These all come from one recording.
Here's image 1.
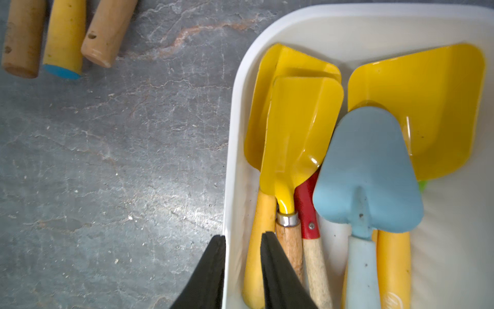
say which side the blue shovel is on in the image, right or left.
right
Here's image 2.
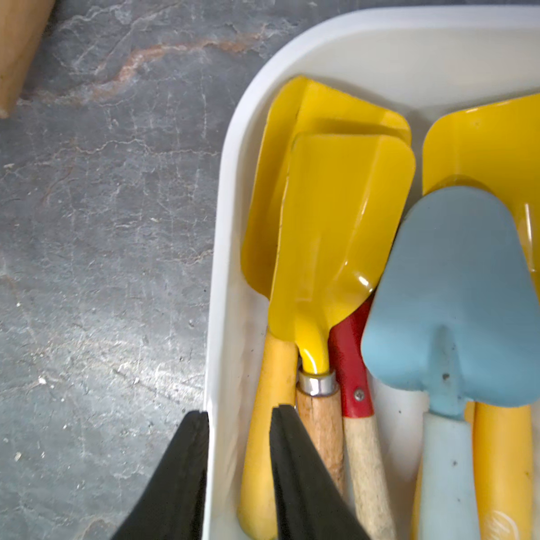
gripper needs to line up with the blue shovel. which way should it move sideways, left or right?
right
